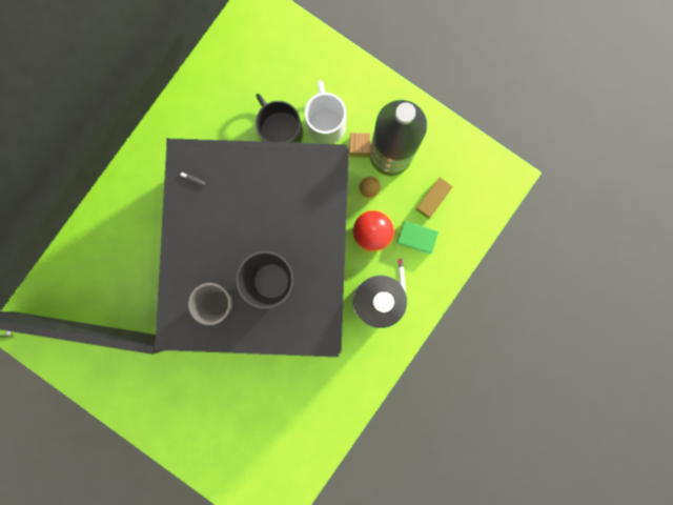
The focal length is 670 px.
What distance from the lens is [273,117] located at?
1.362 meters

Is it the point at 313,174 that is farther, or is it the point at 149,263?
the point at 149,263

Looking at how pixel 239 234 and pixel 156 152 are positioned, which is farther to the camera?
pixel 156 152

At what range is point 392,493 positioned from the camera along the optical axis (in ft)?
6.575

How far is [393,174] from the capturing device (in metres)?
1.336

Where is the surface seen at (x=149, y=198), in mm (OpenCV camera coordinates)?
(-377, -109, 1357)

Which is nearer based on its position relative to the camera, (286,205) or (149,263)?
(286,205)

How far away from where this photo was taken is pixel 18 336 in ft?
4.397

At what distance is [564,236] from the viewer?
2052mm

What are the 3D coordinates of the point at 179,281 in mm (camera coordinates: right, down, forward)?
(-266, 49, 1134)

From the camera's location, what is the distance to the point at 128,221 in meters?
1.354

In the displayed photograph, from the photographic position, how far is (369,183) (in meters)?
1.313

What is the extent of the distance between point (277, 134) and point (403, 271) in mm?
377

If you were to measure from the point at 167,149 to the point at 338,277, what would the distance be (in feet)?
1.194

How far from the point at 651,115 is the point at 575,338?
729 mm

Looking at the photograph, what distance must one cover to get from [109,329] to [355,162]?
1.906 ft

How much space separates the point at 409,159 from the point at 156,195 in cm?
51.8

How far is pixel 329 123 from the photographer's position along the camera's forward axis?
1.361 metres

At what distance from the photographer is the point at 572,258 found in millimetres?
2048

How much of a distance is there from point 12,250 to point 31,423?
2.656ft

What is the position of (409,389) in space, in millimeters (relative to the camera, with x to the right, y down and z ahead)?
(220, 414, 2024)
